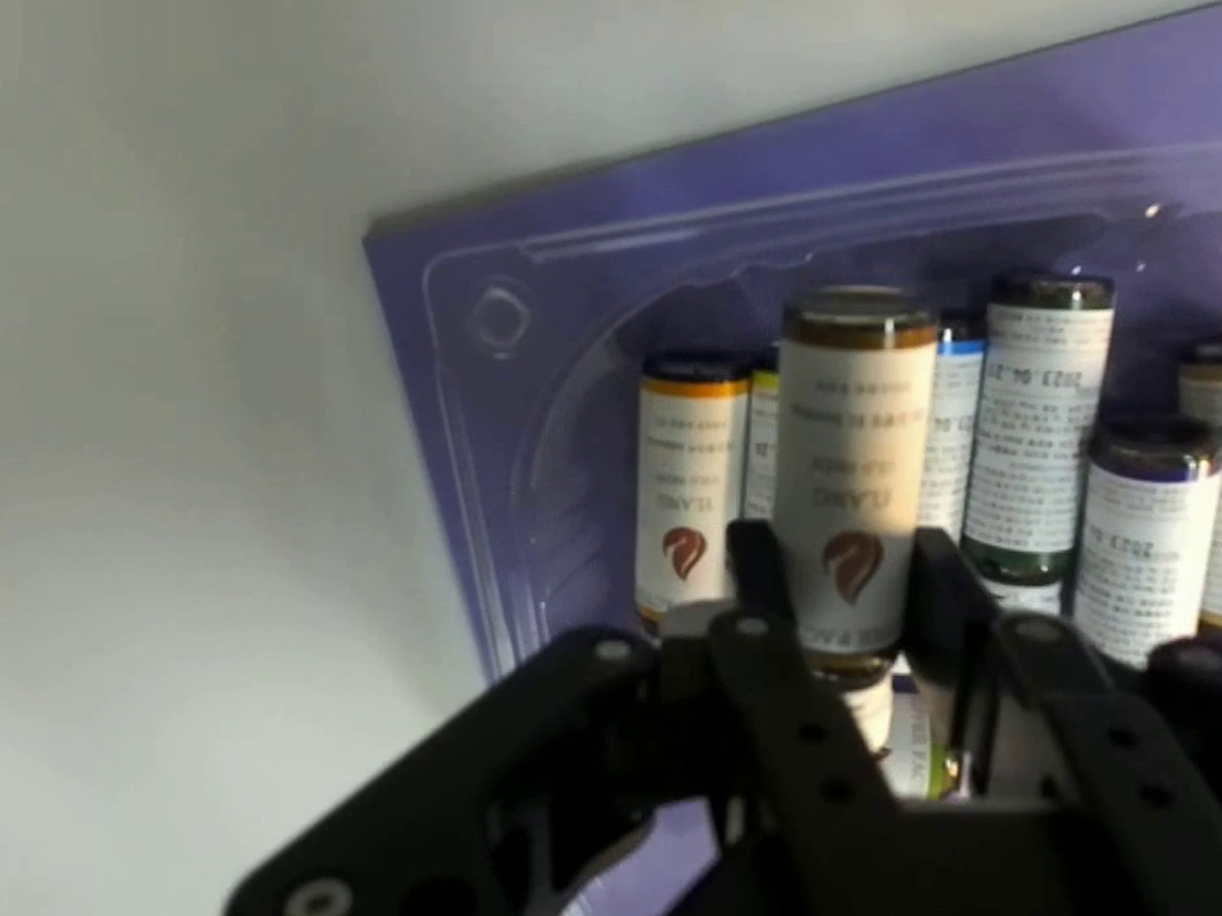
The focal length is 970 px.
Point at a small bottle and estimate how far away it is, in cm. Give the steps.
Location: (854, 450)
Endpoints: (773, 508), (917, 523)
Span in the image = sqrt((917 - 773)^2 + (523 - 508)^2) = 145 px
True span: about 2.5 cm
Depth = focal length * true span / span in the image = 970 * 2.5 / 145 = 16.7 cm
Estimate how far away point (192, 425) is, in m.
0.254
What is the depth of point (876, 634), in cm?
17.0
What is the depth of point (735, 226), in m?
0.220
